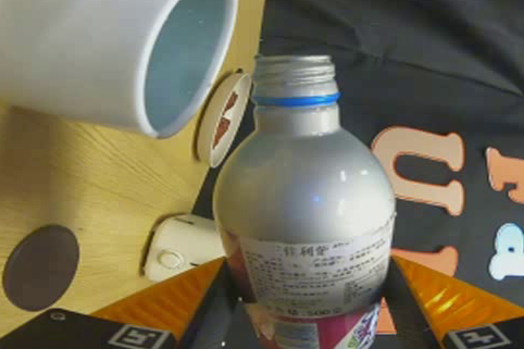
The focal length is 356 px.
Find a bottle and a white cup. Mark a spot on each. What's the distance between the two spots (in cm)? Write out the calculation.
Bottle: pixel (303, 200), depth ≈ 10.1 cm
White cup: pixel (86, 46), depth ≈ 7.5 cm
Offset across the image ≈ 7.2 cm
Depth offset = 10.1 - 7.5 = 2.6 cm
Distance = √(offset across the image² + depth offset²) = √(7.2² + 2.6²) = 7.7 cm
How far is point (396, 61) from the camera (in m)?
1.036
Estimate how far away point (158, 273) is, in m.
0.457
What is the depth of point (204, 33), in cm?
12.6
